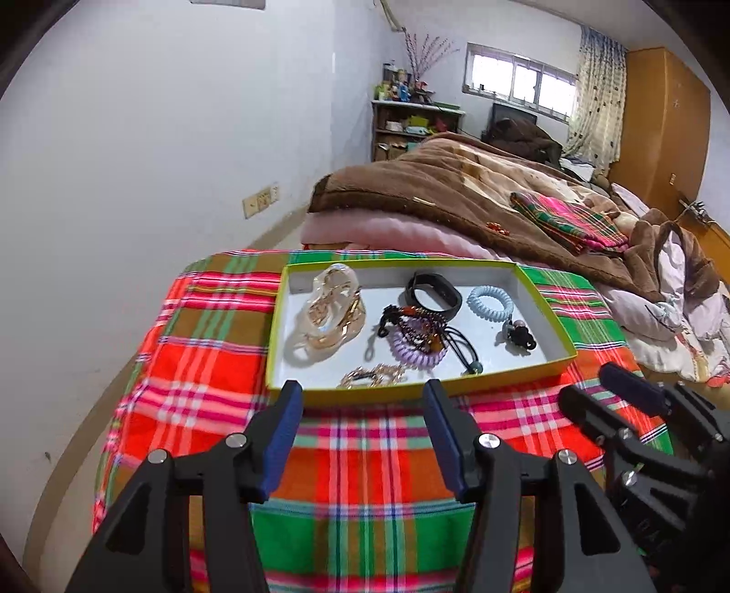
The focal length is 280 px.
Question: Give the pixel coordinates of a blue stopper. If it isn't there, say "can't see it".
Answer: can't see it

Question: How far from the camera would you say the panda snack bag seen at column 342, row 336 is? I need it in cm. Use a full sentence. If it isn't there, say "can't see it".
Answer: can't see it

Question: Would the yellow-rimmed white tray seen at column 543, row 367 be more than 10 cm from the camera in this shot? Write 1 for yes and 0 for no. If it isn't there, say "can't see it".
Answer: 1

